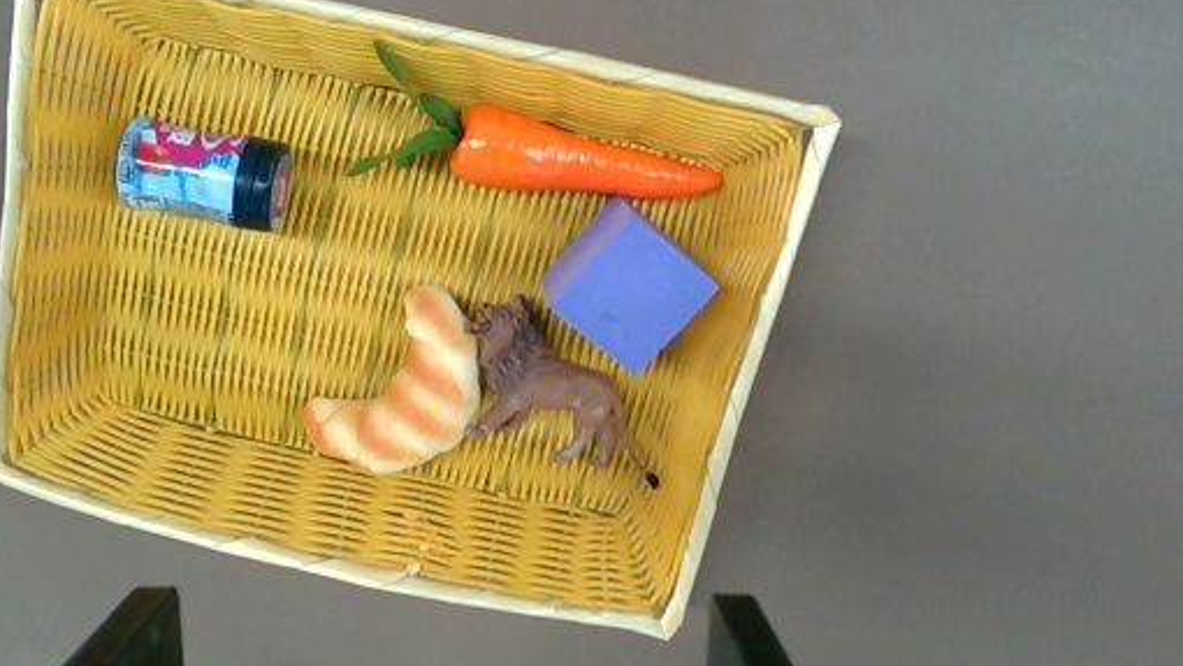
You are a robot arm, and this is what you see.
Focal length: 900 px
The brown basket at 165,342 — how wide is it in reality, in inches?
~15.0 inches.
